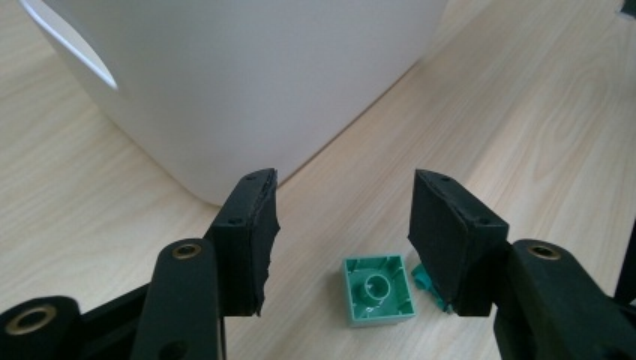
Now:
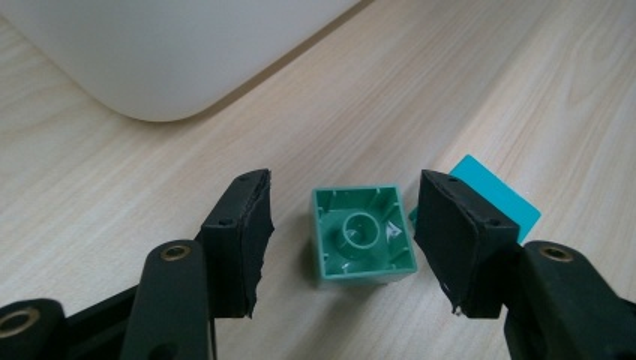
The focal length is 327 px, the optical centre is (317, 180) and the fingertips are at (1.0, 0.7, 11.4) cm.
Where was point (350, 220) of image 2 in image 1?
[370, 279]
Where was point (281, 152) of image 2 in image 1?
[317, 225]
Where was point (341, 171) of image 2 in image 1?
[360, 239]
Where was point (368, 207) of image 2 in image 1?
[381, 268]
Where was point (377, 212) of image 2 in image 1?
[387, 271]
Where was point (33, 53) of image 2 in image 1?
[139, 152]
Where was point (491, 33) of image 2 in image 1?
[473, 121]
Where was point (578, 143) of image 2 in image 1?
[541, 211]
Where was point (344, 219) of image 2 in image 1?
[365, 279]
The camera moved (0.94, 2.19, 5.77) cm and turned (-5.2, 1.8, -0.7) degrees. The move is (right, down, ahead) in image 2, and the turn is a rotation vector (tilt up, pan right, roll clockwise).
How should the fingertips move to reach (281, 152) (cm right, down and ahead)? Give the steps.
Match in image 1: (317, 225)
Lens distortion: small
With the camera's turn undone = (317, 225) rotated by (5.2, -1.8, 0.7) degrees = (306, 195)
Disparity in y = 195 − 152 = 43 px
Pixels from centre = 195 − 180 = 15 px
Depth = (focal length × move down − pixels from centre × move ahead) ÷ disparity = (327 × 2.19 − 15 × 5.77) ÷ 43 = (716.13 − 86.55) ÷ 43 = 629.58 ÷ 43 = 14.6 cm
Right of the camera = (x − centre x) × depth ÷ focal length = (281 − 317) × 14.6 ÷ 327 = -1.6 cm
Down from the camera = (y − centre y) × depth ÷ focal length = (152 − 180) × 14.6 ÷ 327 = -1.3 cm
Offset = (right, down, depth) − fingertips = (-1.6, -1.3, 14.6) − (1.0, 0.7, 11.4) = (-2.6, -2.0, 3.2) cm
Between the fingers? no
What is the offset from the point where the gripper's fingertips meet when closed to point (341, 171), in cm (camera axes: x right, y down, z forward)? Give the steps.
Match in image 1: (360, 239)
Lens distortion: small
With the camera's turn undone = (360, 239) rotated by (5.2, -1.8, 0.7) degrees = (349, 209)
Disparity in y = 209 − 171 = 38 px
Pixels from centre = 209 − 180 = 29 px
Depth = (focal length × move down − pixels from centre × move ahead) ÷ disparity = (327 × 2.19 − 29 × 5.77) ÷ 38 = (716.13 − 167.33) ÷ 38 = 548.8 ÷ 38 = 14.4 cm
Right of the camera = (x − centre x) × depth ÷ focal length = (341 − 317) × 14.4 ÷ 327 = 1.1 cm
Down from the camera = (y − centre y) × depth ÷ focal length = (171 − 180) × 14.4 ÷ 327 = -0.4 cm
Offset = (right, down, depth) − fingertips = (1.1, -0.4, 14.4) − (1.0, 0.7, 11.4) = (0.1, -1.1, 3.0) cm
Between the fingers? no
